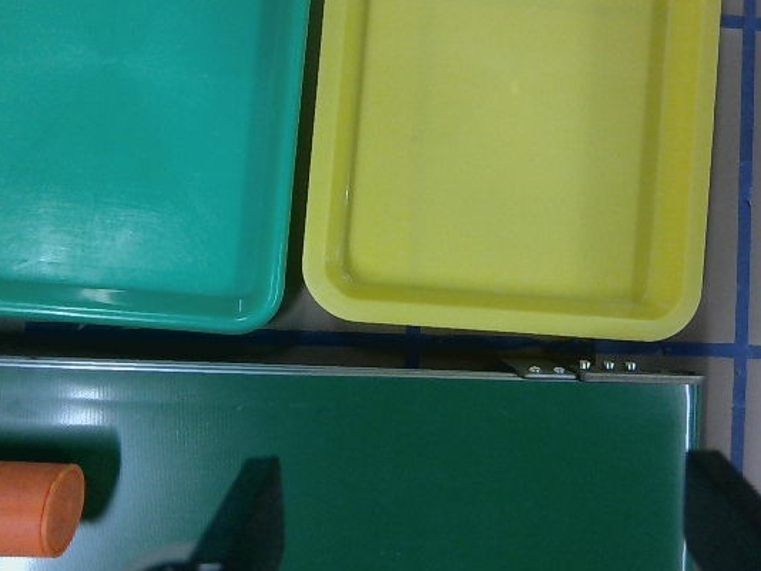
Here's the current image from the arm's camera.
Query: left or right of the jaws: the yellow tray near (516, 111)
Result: My answer: right.
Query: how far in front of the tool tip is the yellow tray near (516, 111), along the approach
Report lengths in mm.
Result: 312 mm forward.
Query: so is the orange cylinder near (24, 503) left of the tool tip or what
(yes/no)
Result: yes
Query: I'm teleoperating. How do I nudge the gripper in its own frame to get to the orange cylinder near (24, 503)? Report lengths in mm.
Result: It's 218 mm left, 101 mm down and 164 mm forward in the gripper's frame.
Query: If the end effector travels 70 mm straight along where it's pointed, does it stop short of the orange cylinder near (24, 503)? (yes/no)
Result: yes
